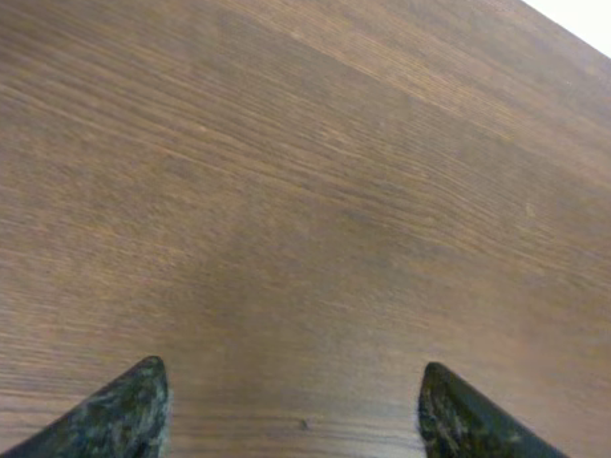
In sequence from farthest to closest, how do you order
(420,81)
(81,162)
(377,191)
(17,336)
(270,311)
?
(420,81), (377,191), (270,311), (81,162), (17,336)

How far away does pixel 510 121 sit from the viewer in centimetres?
37.1

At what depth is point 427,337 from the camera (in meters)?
0.304

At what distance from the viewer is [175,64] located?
0.259 metres

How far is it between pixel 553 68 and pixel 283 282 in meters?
0.339

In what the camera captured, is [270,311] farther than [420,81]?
No

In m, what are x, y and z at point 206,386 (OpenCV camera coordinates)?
(-0.055, 0.088, 0.239)

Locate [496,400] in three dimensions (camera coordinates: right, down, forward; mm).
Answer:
(143, 128, 321)

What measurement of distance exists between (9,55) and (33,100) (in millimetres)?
26

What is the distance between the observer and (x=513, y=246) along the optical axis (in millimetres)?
352

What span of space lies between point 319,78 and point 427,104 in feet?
0.304

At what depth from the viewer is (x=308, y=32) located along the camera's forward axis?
300 millimetres

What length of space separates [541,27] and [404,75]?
18.2 cm

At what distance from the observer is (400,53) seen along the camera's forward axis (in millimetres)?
331

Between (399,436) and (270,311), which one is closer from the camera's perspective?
(270,311)

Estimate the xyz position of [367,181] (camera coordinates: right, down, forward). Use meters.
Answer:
(0.043, -0.033, 0.302)

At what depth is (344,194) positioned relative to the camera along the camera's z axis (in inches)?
11.55

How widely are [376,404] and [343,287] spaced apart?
79 millimetres

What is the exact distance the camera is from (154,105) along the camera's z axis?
0.819 feet

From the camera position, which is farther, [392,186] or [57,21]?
[392,186]

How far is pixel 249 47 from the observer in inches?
11.03

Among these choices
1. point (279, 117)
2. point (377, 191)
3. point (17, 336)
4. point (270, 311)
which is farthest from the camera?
point (377, 191)

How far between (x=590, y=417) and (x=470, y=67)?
0.311 meters
